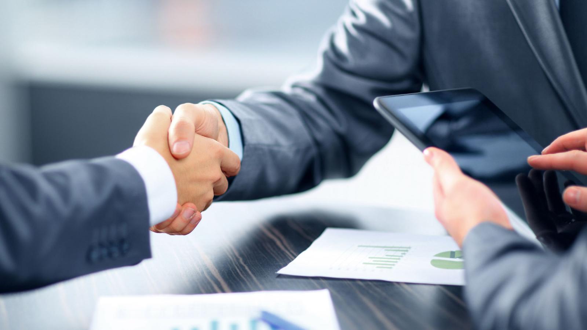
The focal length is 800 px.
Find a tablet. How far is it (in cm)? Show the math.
Pixel: (468, 136)
Endpoints: (378, 97), (561, 189)
Span in pixels = sqrt((561 - 378)**2 + (189 - 97)**2) = 205 px
Actual span ~ 23.1 cm
Depth = focal length * actual span / span in pixels = 800 * 23.1 / 205 = 90.1 cm
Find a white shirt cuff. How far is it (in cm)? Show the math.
Pixel: (154, 181)
Endpoints: (138, 146), (169, 216)
Span in pixels = sqrt((169 - 138)**2 + (216 - 146)**2) = 77 px
Actual span ~ 8.5 cm
Depth = focal length * actual span / span in pixels = 800 * 8.5 / 77 = 88.3 cm
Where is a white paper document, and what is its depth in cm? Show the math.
Pixel: (381, 257)
Endpoints: (277, 272), (462, 259)
Span in pixels = sqrt((462 - 277)**2 + (272 - 259)**2) = 185 px
Actual span ~ 20.9 cm
Depth = focal length * actual span / span in pixels = 800 * 20.9 / 185 = 90.4 cm
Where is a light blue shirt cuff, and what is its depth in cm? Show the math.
Pixel: (230, 128)
Endpoints: (216, 102), (242, 160)
Span in pixels = sqrt((242 - 216)**2 + (160 - 102)**2) = 64 px
Actual span ~ 8.8 cm
Depth = focal length * actual span / span in pixels = 800 * 8.8 / 64 = 110.0 cm
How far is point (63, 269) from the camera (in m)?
0.765
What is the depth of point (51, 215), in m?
0.752
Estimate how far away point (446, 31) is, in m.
1.259
